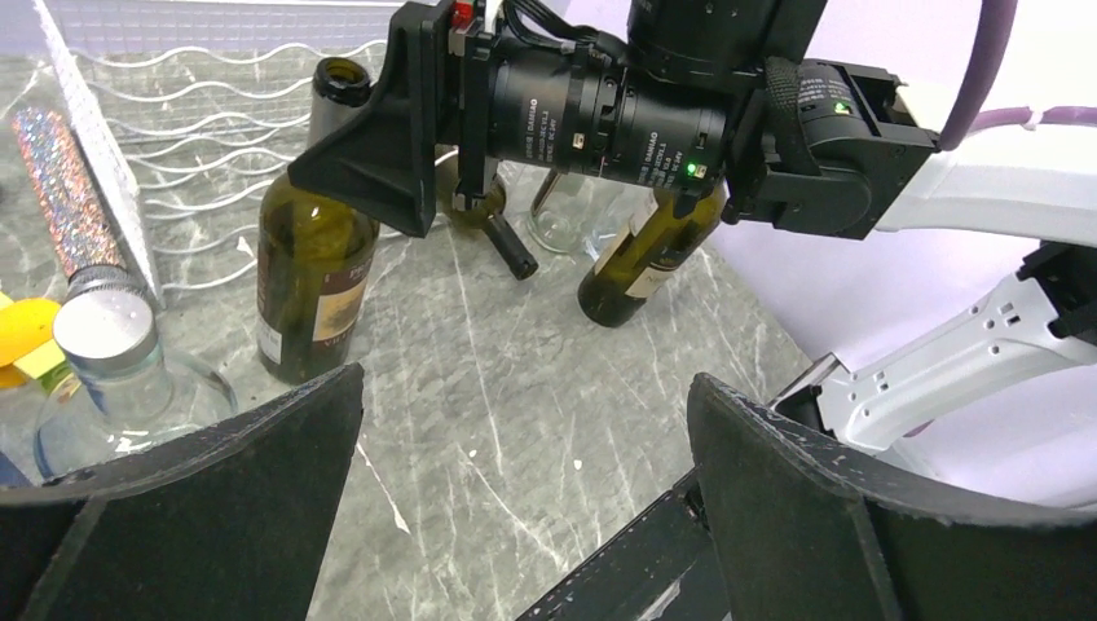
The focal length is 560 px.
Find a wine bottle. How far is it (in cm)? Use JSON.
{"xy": [656, 239], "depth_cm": 55.5}
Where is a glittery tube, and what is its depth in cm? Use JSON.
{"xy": [86, 242], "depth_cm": 43.2}
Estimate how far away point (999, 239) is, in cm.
62.9
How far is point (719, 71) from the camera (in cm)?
22.0
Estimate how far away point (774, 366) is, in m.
0.75
